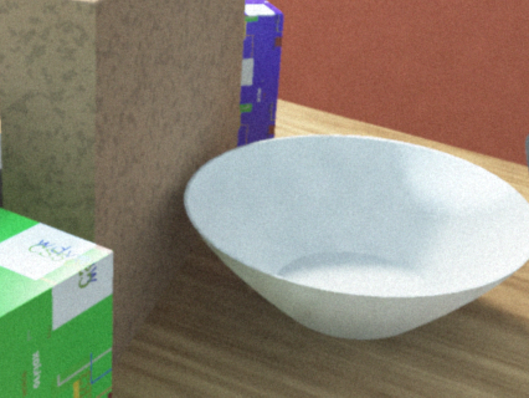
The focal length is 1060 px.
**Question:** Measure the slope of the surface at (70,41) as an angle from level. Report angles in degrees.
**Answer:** 90

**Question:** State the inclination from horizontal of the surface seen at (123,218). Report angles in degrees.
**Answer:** 90

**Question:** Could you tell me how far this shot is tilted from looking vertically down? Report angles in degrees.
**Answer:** 64

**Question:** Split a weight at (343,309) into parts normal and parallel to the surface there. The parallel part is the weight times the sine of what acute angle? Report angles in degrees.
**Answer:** 50

